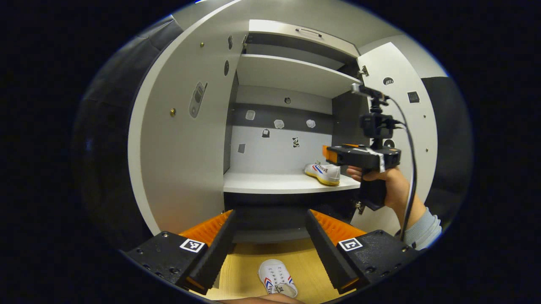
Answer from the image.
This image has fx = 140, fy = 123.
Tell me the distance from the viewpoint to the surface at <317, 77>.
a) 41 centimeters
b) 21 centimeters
a) 41 centimeters

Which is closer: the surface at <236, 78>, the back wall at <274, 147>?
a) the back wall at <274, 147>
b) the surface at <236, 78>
b) the surface at <236, 78>

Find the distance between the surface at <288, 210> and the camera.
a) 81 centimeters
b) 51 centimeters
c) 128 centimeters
b) 51 centimeters

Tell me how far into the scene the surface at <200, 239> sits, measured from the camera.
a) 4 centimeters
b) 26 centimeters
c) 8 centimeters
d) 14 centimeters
c) 8 centimeters

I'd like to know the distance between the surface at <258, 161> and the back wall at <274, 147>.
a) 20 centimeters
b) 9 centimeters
b) 9 centimeters

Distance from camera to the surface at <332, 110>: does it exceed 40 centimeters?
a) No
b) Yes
b) Yes

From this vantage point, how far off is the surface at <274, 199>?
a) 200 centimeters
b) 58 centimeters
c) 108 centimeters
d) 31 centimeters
b) 58 centimeters

